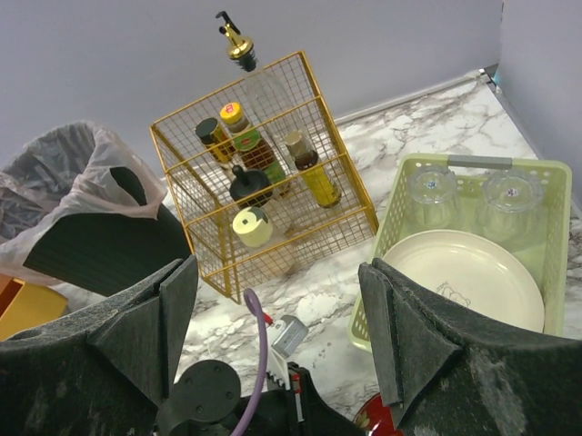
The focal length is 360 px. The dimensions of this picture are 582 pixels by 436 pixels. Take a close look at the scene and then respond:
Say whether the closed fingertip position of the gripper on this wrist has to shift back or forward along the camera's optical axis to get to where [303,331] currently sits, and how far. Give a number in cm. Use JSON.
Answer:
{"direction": "forward", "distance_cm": 24.6}

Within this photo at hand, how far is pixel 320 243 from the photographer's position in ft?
1.98

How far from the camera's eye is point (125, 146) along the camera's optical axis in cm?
52.7

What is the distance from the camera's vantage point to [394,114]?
706 mm

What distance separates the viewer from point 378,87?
70.7 cm

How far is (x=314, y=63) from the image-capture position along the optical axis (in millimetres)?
651

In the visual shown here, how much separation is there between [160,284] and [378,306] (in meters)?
0.07

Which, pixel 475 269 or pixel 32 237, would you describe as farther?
pixel 475 269

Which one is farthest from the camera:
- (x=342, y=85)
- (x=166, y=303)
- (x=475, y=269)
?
(x=342, y=85)

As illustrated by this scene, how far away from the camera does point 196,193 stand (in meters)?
0.61

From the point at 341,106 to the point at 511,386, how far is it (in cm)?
73.5

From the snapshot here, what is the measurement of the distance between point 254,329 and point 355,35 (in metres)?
0.53

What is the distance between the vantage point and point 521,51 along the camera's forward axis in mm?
585

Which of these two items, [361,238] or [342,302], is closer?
[342,302]

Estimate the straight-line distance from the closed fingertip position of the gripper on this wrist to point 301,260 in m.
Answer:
0.45

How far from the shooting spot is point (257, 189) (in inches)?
20.37

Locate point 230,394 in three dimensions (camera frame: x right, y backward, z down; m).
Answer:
(-0.055, -0.310, 0.152)

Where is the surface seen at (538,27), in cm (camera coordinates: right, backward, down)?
(36.2, -52.0, -28.6)

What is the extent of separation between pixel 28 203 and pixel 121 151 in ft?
0.75

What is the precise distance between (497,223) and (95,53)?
2.217ft

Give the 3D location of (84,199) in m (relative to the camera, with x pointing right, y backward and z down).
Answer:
(-0.265, -0.447, -0.027)

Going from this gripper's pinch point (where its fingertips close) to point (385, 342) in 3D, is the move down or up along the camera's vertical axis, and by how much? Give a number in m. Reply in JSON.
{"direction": "down", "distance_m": 0.019}

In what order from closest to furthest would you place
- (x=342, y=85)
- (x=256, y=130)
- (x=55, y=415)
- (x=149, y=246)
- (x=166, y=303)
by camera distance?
1. (x=55, y=415)
2. (x=166, y=303)
3. (x=256, y=130)
4. (x=149, y=246)
5. (x=342, y=85)

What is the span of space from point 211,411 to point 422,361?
0.27m

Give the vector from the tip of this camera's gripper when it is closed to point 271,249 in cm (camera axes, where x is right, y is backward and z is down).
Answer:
(-2.5, -34.0, 2.0)

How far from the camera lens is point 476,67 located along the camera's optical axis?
68.9 centimetres

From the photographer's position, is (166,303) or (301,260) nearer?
(166,303)
